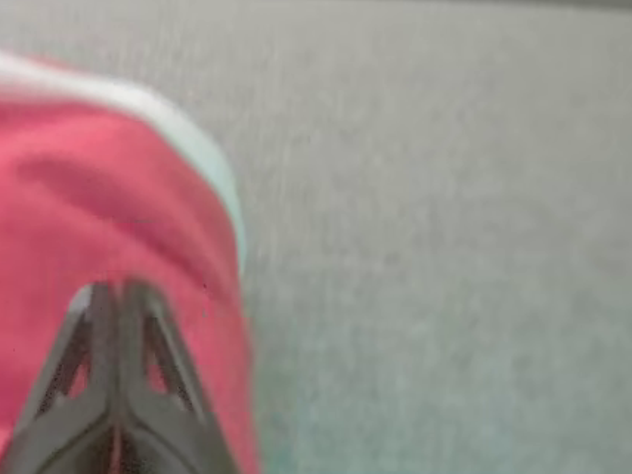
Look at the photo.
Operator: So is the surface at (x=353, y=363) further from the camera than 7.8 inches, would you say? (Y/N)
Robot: N
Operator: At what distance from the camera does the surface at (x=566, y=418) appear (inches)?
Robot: 5.9
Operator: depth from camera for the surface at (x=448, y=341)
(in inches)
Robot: 6.3
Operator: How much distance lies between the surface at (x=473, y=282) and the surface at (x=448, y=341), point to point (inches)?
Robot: 0.8
